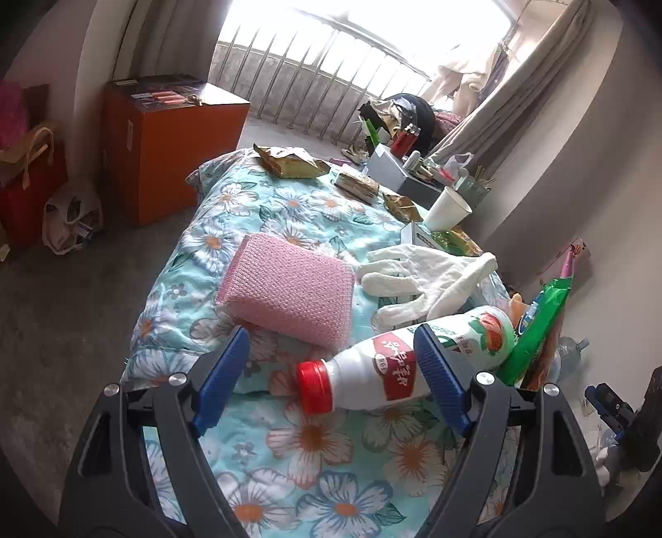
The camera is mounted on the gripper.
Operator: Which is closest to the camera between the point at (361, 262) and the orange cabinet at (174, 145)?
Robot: the point at (361, 262)
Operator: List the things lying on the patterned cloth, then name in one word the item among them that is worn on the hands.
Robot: Gloves
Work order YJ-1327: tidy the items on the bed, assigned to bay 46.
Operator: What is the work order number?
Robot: YJ-1327
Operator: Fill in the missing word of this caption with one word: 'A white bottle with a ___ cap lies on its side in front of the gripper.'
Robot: Red
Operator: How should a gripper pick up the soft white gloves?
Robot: Pinch a fold of the fabric and lift
